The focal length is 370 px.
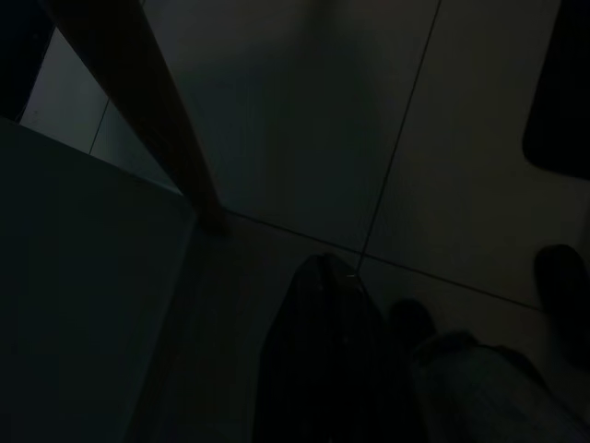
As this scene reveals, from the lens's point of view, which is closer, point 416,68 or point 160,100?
point 160,100

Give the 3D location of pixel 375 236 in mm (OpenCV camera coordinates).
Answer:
(136, 24, 627)

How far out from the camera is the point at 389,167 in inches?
25.07

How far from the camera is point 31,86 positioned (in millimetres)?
779

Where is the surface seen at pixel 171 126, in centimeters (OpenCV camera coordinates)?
(-10.4, -8.1, 31.2)

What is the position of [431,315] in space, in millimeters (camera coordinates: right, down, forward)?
(224, 151, 603)

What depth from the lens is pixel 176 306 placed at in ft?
2.059

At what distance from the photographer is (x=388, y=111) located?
64.9cm

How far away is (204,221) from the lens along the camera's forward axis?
1.934 feet

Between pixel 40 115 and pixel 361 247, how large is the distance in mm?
714

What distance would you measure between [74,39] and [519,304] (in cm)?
66.1

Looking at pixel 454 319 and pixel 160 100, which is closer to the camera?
pixel 160 100

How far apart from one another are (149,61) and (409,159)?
48.5 cm

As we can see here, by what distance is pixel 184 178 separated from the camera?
0.404 m

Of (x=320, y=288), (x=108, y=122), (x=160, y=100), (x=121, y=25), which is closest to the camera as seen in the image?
(x=320, y=288)

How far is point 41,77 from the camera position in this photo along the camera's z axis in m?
0.778

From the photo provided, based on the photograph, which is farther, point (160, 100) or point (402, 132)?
point (402, 132)

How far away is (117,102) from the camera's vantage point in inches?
10.64

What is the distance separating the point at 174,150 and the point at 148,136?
0.036 metres

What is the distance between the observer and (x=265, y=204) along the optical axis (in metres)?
0.658

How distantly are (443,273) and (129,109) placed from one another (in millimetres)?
524

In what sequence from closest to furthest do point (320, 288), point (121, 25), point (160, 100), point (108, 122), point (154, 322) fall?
point (320, 288), point (121, 25), point (160, 100), point (154, 322), point (108, 122)

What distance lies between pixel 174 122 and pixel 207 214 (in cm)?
24.9
